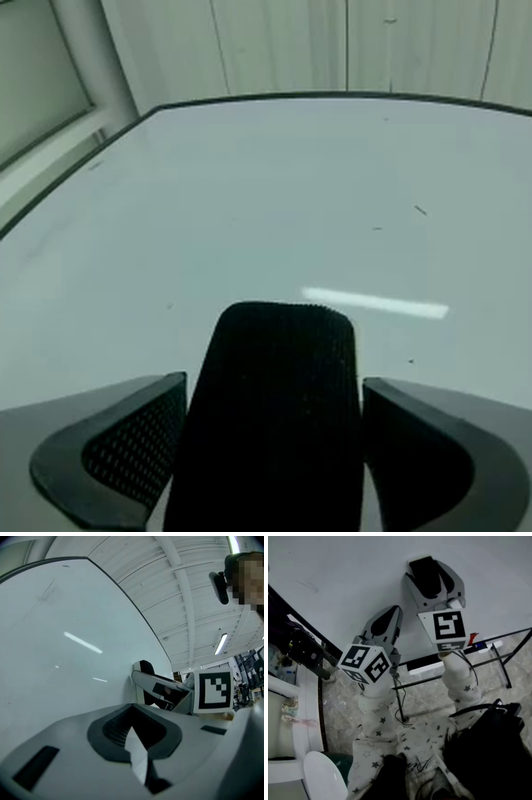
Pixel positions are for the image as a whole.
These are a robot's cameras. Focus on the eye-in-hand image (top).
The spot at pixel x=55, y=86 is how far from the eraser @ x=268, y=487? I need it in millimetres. 1633 millimetres.
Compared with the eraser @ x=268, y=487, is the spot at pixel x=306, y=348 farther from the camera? Yes.
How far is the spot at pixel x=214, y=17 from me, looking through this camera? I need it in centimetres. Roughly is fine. 103 centimetres.
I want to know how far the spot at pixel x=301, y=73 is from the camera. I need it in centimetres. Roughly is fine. 115 centimetres.
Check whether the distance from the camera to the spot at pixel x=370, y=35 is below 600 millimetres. No.
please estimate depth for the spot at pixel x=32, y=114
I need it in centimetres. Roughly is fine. 93 centimetres.
